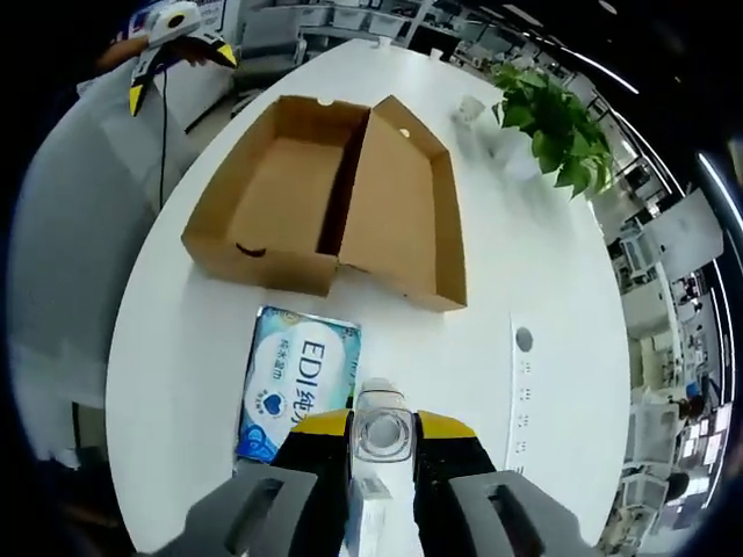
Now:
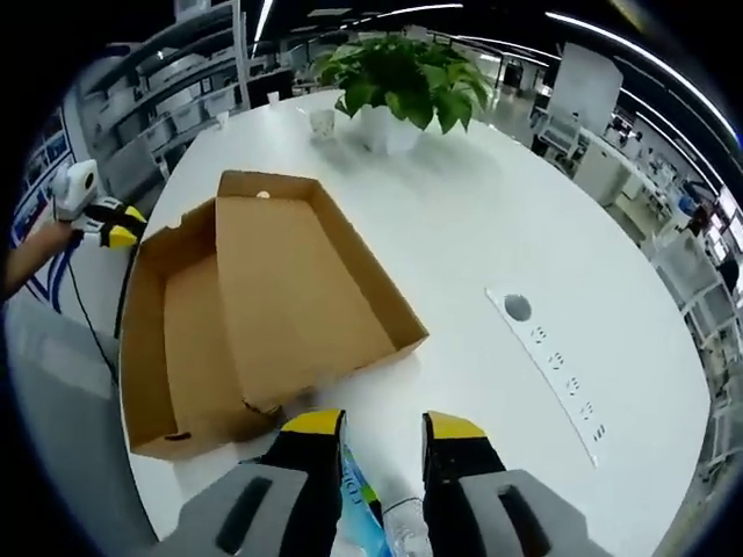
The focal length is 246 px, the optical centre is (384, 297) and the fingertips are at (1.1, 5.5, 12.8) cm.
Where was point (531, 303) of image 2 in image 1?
[534, 343]
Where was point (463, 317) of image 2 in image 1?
[487, 317]
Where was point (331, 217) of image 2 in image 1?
[445, 188]
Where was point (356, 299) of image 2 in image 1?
[430, 251]
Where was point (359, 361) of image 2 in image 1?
[417, 286]
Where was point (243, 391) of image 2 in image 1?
[338, 250]
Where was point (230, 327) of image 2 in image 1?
[349, 209]
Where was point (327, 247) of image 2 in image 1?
[429, 204]
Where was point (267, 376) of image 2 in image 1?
[359, 252]
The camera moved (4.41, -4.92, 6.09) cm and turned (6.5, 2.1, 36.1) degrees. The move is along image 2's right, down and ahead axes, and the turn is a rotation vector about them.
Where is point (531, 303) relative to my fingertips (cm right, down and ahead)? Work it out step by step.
Match in image 1: (534, 343)
Lens distortion: too large to triangulate
Estimated depth: about 29.3 cm
Right of the camera: about 20.0 cm
Down from the camera: about 0.7 cm
From the fingertips = (right, down, depth) - fingertips = (20.0, 0.7, 29.3) - (1.1, 5.5, 12.8) = (18.9, -4.8, 16.5) cm
Between the fingers? no
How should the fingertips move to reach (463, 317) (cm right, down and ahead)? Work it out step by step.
Match in image 1: (487, 317)
Lens distortion: too large to triangulate
Estimated depth: about 27.8 cm
Right of the camera: about 9.3 cm
Down from the camera: about 2.3 cm
From the fingertips = (right, down, depth) - fingertips = (9.3, 2.3, 27.8) - (1.1, 5.5, 12.8) = (8.2, -3.2, 15.0) cm
Between the fingers? no
